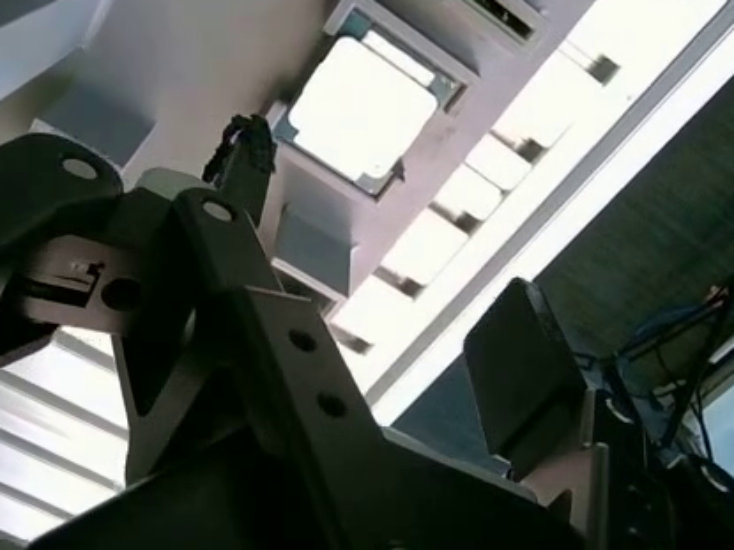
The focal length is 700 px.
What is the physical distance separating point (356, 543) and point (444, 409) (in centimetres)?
143.5

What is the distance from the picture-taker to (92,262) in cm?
10.0

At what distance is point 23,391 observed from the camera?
0.349 metres

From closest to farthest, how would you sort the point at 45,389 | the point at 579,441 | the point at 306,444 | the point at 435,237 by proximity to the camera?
the point at 306,444
the point at 579,441
the point at 435,237
the point at 45,389

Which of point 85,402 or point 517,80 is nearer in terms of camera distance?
point 517,80

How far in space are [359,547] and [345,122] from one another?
204mm

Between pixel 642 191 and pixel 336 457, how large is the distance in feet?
4.068

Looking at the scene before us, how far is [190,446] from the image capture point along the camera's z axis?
9.8 centimetres

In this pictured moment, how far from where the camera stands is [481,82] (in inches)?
10.25

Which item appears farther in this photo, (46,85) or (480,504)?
(46,85)

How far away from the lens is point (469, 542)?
0.267 ft

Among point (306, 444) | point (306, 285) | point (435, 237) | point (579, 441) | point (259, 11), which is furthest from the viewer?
point (435, 237)

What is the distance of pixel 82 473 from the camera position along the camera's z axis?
1.245 feet

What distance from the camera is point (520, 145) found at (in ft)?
0.931

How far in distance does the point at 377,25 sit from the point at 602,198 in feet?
0.395

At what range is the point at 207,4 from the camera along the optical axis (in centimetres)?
24.7

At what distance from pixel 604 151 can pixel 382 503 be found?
242 mm

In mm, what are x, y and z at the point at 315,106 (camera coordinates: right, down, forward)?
(-18, -60, 251)

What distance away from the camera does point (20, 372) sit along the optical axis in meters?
0.342

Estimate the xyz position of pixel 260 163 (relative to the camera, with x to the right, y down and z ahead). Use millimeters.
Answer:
(-22, -23, 142)

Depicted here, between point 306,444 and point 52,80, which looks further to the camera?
point 52,80

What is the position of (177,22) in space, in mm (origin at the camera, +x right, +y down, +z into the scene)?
(-68, -91, 250)

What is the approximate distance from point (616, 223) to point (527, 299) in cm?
116.9
